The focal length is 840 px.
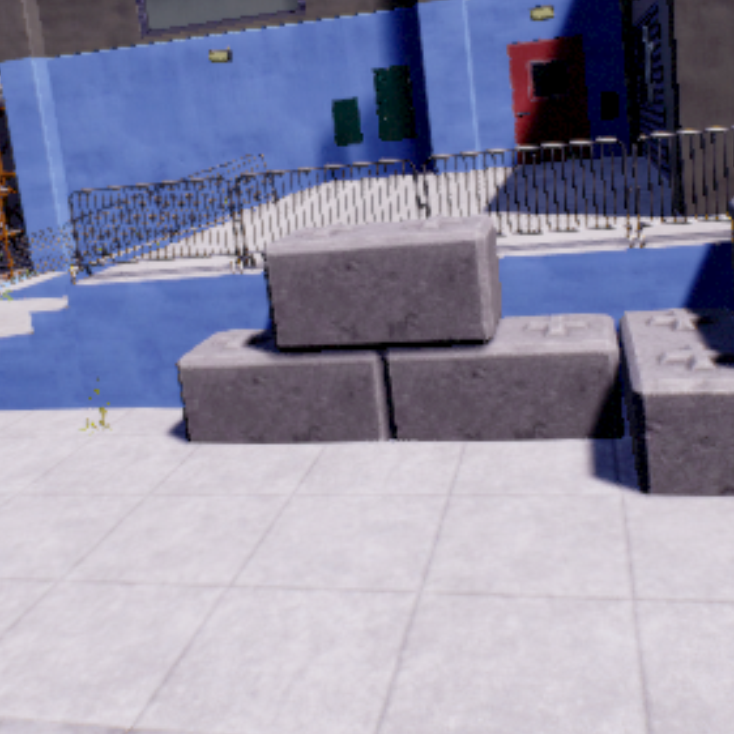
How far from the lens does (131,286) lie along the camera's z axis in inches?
350

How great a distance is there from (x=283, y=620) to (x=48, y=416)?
5168mm

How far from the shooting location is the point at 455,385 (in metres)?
7.32

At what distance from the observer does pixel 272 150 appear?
60.0ft

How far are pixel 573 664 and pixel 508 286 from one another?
13.2 ft

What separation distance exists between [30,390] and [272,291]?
3784mm

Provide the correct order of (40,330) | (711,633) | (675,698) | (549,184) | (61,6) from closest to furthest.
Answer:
(675,698), (711,633), (40,330), (549,184), (61,6)

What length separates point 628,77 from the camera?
15.6 metres

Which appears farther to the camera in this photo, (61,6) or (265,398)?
(61,6)

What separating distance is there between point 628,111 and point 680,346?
1082cm

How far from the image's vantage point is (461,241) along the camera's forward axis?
6892mm

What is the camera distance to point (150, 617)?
5507 mm

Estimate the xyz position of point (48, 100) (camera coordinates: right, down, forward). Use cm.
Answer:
(-752, -633, 1897)

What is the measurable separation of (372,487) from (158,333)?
339 cm

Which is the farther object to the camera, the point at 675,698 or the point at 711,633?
the point at 711,633

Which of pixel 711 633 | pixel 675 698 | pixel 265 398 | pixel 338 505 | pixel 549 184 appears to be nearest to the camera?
pixel 675 698

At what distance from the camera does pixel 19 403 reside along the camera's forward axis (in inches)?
382

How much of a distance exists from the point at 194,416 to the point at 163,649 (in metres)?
3.11

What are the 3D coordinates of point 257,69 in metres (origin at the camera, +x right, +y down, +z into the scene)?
(-2.44, -6.67, 17.76)

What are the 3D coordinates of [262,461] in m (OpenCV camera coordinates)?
(-0.91, 0.76, 7.58)

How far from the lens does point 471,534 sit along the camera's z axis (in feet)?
19.6

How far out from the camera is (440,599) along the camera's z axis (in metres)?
5.32
